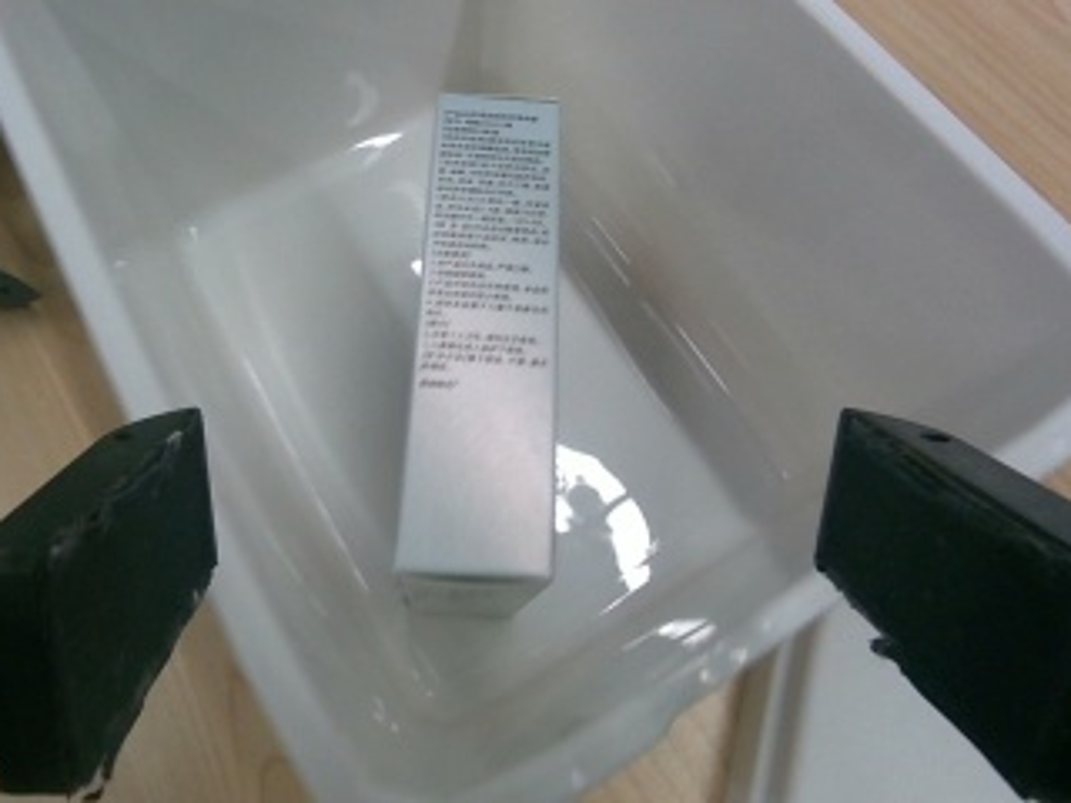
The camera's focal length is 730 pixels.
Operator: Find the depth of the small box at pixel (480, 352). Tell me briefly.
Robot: In this image, the depth of the small box at pixel (480, 352) is roughly 17.1 centimetres.
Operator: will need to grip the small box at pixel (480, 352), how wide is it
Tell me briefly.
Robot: The width across the small box at pixel (480, 352) works out to 3.3 centimetres.
